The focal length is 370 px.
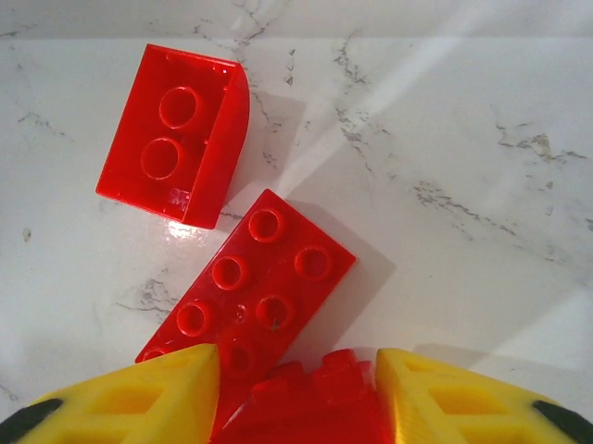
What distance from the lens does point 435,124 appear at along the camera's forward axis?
0.11 metres

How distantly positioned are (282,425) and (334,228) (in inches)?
2.23

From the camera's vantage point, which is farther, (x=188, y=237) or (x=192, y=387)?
(x=188, y=237)

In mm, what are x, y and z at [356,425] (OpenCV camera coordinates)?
(13, 44, 79)

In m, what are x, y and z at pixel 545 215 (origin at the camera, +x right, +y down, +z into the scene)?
(0.070, -0.003, 0.102)

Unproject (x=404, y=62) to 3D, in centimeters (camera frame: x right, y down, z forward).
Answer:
(3.4, -5.2, 11.5)

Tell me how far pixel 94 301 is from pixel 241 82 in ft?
0.30

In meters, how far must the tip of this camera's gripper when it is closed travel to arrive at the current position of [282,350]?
0.006

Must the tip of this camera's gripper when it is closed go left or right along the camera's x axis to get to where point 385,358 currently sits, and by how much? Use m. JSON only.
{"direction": "right", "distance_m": 0.020}

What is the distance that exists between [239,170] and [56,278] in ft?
0.27

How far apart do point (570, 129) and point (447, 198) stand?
0.126 ft

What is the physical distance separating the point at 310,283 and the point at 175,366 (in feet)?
0.12

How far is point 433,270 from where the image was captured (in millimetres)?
107

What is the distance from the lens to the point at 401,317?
10.7 cm

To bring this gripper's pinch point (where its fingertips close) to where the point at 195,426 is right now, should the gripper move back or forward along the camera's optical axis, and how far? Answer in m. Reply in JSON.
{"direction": "back", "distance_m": 0.021}

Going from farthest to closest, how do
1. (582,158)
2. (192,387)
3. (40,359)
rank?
(40,359) → (582,158) → (192,387)

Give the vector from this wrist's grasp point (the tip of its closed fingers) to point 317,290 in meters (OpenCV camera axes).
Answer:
(0.005, -0.019, 0.001)

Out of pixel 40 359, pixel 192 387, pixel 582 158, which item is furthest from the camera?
pixel 40 359

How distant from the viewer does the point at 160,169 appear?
0.11 meters

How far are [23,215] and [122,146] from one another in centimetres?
6.8

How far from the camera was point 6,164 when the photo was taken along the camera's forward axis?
14.6 centimetres

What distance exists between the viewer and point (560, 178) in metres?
0.10

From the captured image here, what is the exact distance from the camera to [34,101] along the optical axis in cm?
14.6

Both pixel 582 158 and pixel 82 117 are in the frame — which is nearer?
pixel 582 158

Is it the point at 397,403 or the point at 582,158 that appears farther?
the point at 582,158

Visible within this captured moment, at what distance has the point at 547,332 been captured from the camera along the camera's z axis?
99mm

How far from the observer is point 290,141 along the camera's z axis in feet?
0.40
